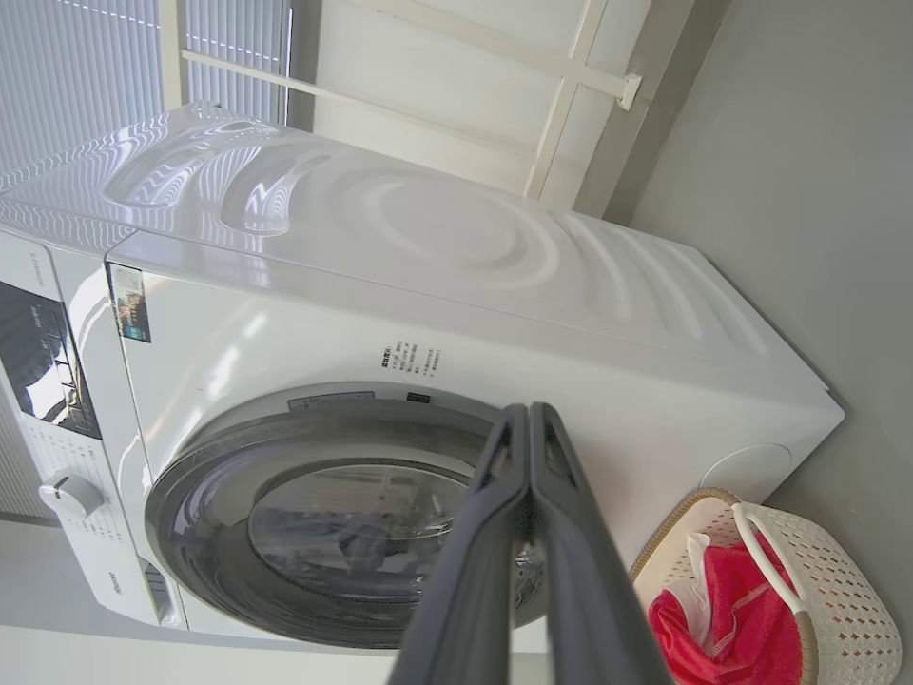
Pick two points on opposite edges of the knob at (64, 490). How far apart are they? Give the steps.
True span ~ 5.6 cm
Opposite edges: (49, 478), (92, 512)
Span in pixels = sqrt((92 - 49)**2 + (512 - 478)**2) = 55 px
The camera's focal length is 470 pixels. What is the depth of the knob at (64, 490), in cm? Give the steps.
Distance = focal length * true span / span in pixels = 470 * 5.6 / 55 = 47.9 cm
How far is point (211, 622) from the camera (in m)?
0.622
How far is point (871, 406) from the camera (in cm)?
53.4
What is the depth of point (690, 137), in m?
1.086
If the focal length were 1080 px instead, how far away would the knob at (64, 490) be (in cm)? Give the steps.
Distance = focal length * true span / span in pixels = 1080 * 5.6 / 55 = 110.0 cm
